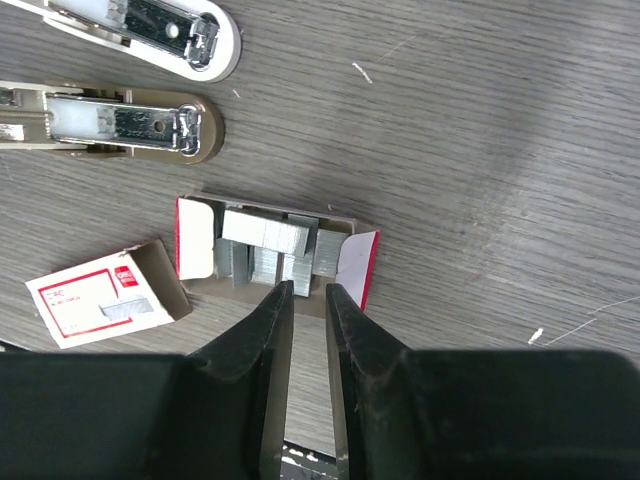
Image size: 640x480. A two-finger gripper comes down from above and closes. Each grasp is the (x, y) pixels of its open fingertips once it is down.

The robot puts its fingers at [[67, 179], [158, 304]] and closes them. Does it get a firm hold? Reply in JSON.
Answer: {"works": false, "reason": "finger_hits_object"}

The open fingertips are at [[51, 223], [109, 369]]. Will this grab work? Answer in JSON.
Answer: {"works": true}

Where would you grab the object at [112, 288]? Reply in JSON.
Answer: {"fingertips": [[83, 235], [138, 345]]}

